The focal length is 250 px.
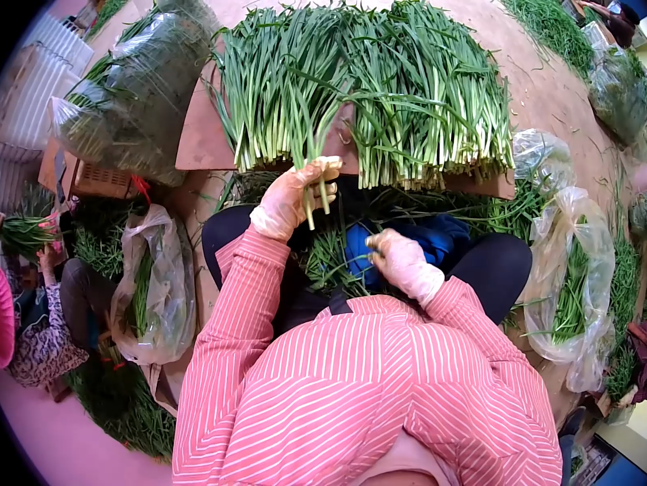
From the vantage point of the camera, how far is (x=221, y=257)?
338 millimetres

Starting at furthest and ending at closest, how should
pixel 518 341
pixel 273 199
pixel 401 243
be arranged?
pixel 518 341
pixel 401 243
pixel 273 199

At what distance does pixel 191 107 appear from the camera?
47.0 cm

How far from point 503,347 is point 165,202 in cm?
113.4

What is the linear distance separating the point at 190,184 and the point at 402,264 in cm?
83.2

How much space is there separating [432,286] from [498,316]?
0.668 feet

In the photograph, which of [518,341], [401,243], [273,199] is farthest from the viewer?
[518,341]

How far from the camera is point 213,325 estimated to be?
298 mm

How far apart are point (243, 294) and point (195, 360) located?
0.111 meters

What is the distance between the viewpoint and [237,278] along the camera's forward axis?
11.99 inches

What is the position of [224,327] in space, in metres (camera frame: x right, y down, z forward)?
(-0.131, 0.108, 0.294)

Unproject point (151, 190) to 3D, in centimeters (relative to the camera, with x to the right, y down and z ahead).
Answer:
(-75.3, -22.4, 86.9)

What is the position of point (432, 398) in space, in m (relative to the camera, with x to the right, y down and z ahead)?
(0.088, 0.131, 0.163)

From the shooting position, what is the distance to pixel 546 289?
576 millimetres

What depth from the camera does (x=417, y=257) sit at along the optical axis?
1.201 ft

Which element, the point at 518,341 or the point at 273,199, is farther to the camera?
the point at 518,341

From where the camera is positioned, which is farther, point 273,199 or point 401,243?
point 401,243

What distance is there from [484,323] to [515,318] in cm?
72.8

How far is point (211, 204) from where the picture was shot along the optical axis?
843mm

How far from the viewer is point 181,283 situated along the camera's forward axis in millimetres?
768

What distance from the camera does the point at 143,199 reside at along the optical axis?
0.873m

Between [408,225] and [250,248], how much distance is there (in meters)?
0.382
